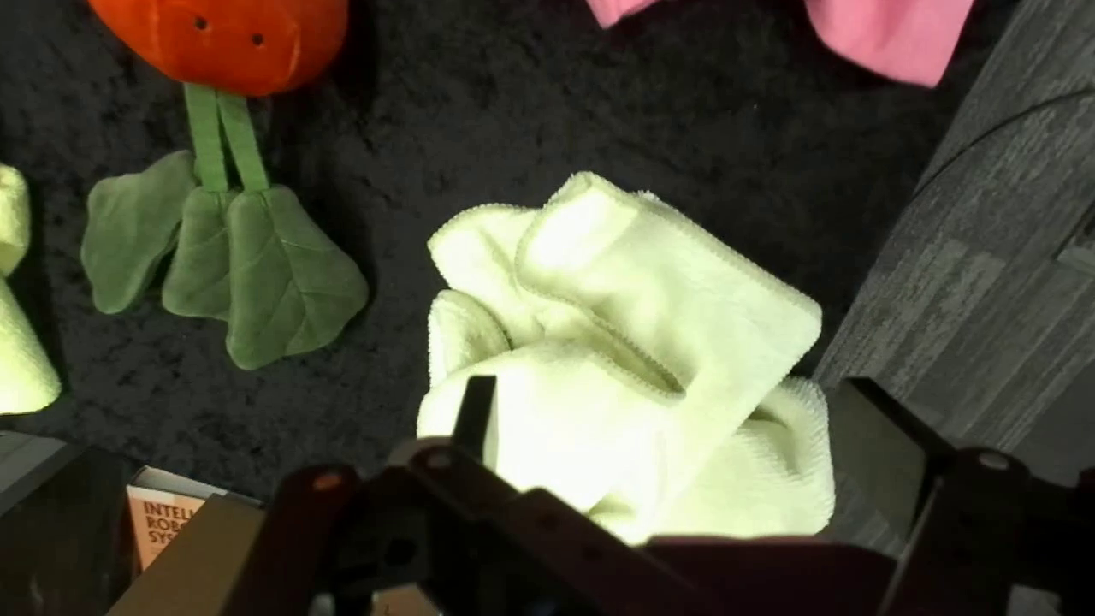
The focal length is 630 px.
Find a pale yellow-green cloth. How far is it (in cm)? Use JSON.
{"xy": [28, 377], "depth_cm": 32.9}
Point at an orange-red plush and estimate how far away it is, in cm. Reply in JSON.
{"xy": [249, 48], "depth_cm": 20.1}
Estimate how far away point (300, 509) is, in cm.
10.0
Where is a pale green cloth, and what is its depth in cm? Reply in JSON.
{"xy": [640, 336], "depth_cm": 25.6}
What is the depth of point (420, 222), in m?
0.288
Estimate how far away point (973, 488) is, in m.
0.102
